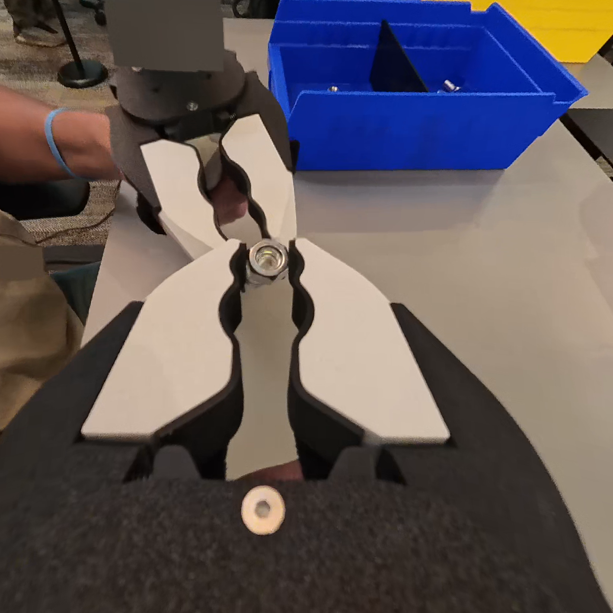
Question: Camera distance of the spot at x=555, y=79?
Answer: 37.2 cm

Question: Between the spot at x=235, y=418 and the spot at x=101, y=248, how far is it?
Answer: 131.7 cm

Question: How far away from the viewer does the spot at x=256, y=418 sit?
Answer: 26.4 cm

Question: Next: the spot at x=584, y=106 or the spot at x=235, y=418, which is closer to the camera?
Answer: The spot at x=235, y=418

